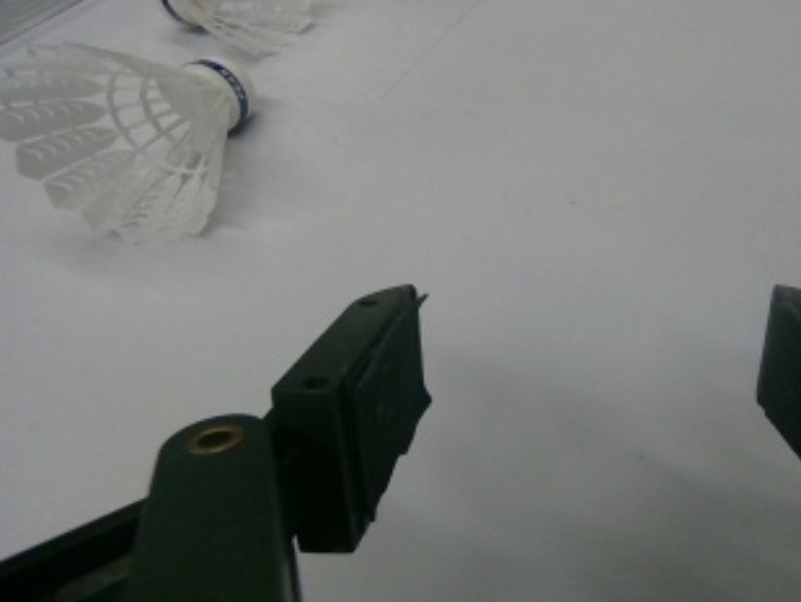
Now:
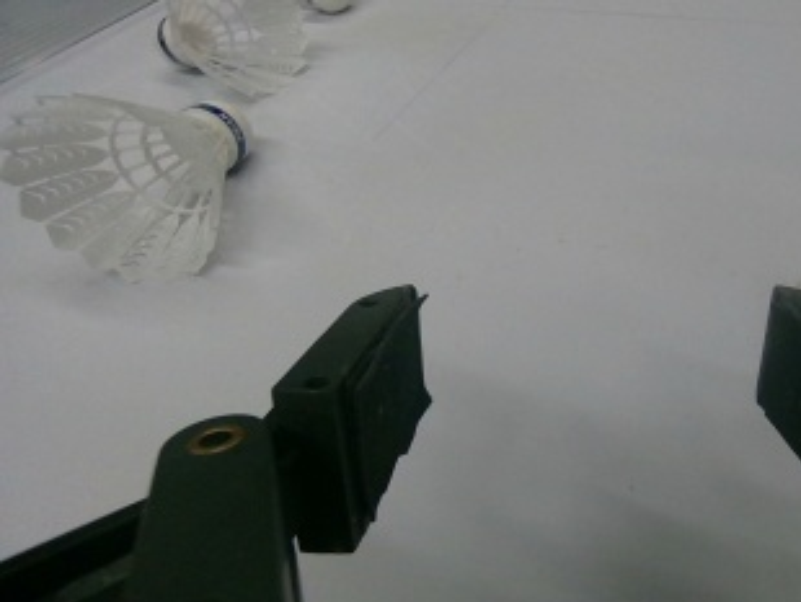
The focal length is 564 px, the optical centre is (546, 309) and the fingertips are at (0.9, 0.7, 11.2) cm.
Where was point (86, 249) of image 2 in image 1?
[86, 209]
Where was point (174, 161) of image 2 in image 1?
[175, 120]
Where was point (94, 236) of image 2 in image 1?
[94, 195]
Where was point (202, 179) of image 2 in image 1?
[204, 139]
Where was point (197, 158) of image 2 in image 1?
[198, 117]
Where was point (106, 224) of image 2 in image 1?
[106, 184]
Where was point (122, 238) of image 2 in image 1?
[123, 199]
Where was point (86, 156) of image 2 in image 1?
[84, 112]
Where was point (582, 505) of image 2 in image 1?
[585, 491]
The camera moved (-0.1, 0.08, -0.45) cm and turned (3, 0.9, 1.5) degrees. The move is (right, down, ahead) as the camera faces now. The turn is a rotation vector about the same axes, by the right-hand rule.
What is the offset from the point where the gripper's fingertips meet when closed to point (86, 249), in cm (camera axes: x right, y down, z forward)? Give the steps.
In image 1: (86, 209)
Lens distortion: small
Corrected for the turn = (86, 209) rotated by (-3, -0.9, -1.5) degrees = (72, 250)
Disparity in x = 72 - 86 = -14 px
Pixels from centre = 72 - 546 = -474 px
Depth = (focal length · move right - pixels from centre · move ahead) / disparity = (564 · (-0.1) - (-474) · (-0.45)) / (-14) = (-56.4 - 213.3) / (-14) = -269.7 / (-14) = 19.3 cm
Right of the camera ≈ -16.0 cm
Down from the camera ≈ -2.1 cm
From the fingertips = (right, down, depth) - fingertips = (-16.0, -2.1, 19.3) - (0.9, 0.7, 11.2) = (-16.9, -2.8, 8.1) cm
Would closing now pinch that exact spot? no
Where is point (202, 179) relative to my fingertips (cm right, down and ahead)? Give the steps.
In image 1: (204, 139)
Lens distortion: small
Corrected for the turn = (204, 139) rotated by (-3, -0.9, -1.5) degrees = (193, 178)
Disparity in x = 193 - 202 = -9 px, too small to triangulate
Depth by eye ≈ 20.3 cm
Right of the camera = (x - centre x) · depth / focal length = (202 - 546) · 20.3 / 564 = -12.4 cm
Down from the camera = (y - centre y) · depth / focal length = (179 - 309) · 20.3 / 564 = -4.7 cm
From the fingertips = (right, down, depth) - fingertips = (-12.4, -4.7, 20.3) - (0.9, 0.7, 11.2) = (-13.3, -5.4, 9.1) cm
Would closing now pinch that exact spot? no
